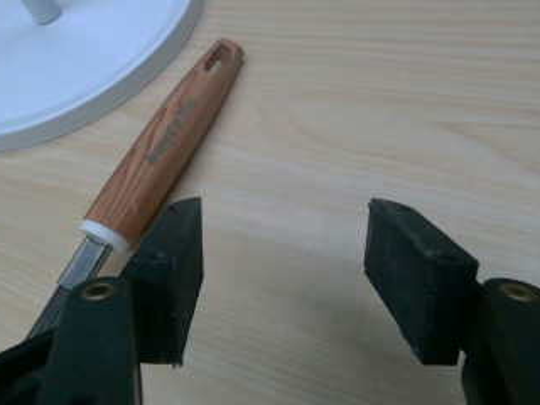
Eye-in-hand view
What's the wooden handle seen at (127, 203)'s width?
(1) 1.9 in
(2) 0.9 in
(2)
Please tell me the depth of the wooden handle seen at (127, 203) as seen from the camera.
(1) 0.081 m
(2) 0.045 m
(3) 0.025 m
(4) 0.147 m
(4)
